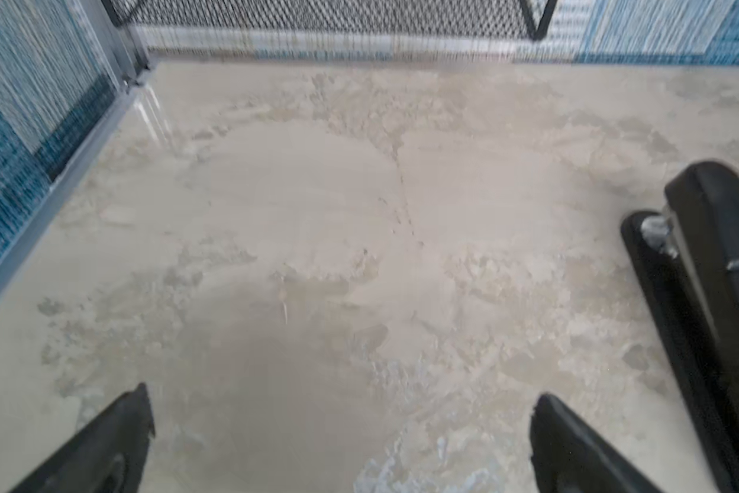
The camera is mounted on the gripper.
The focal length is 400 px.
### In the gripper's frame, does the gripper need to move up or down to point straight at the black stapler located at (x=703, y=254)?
down

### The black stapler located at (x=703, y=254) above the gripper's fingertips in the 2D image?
yes

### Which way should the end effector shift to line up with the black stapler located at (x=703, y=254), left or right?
right

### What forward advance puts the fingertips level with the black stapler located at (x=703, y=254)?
around 0.104 m

